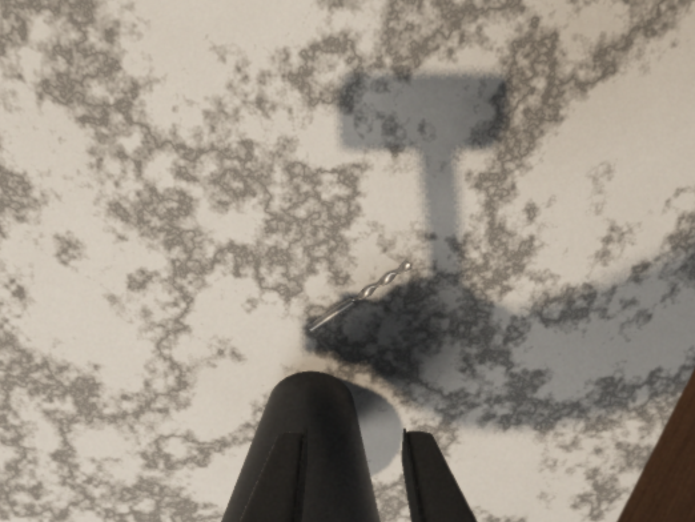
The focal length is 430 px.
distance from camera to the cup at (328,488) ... 16.2 cm
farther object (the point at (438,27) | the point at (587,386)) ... The point at (587,386)
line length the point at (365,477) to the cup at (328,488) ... 2.8 cm
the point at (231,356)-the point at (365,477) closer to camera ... The point at (365,477)
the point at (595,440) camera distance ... 26.6 cm
